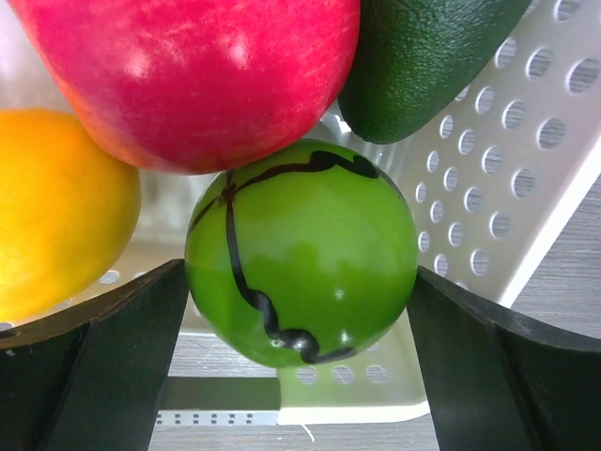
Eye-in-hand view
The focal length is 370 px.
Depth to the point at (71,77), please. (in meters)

0.074 meters

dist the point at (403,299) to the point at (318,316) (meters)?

0.030 meters

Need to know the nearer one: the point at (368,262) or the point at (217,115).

the point at (217,115)

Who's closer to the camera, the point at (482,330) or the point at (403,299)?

the point at (482,330)

